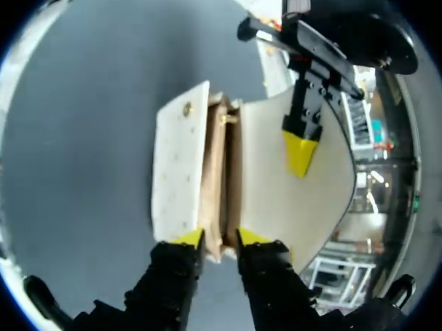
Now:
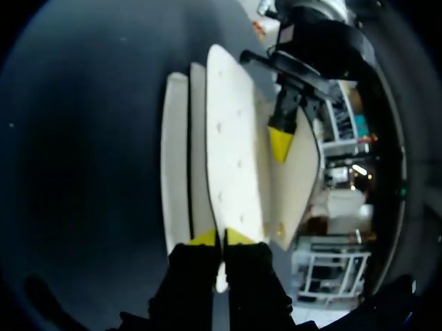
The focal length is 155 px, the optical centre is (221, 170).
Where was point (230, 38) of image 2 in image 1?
[212, 52]
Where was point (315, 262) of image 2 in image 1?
[320, 267]
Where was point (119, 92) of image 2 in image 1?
[109, 121]
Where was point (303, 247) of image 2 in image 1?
hidden
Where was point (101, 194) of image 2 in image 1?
[99, 178]
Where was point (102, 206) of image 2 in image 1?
[98, 183]
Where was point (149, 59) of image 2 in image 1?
[128, 94]
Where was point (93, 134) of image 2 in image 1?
[95, 147]
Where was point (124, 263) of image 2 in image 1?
[106, 216]
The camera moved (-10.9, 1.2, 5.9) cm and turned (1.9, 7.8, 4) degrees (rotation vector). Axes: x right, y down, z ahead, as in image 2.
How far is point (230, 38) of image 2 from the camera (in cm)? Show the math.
Same point in image 1: (212, 52)
Lens distortion: too large to triangulate
Depth by eye ≈ 26.2 cm
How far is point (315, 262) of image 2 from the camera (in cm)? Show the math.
Same point in image 1: (320, 267)
Lens distortion: too large to triangulate
Depth by eye ≈ 250.3 cm
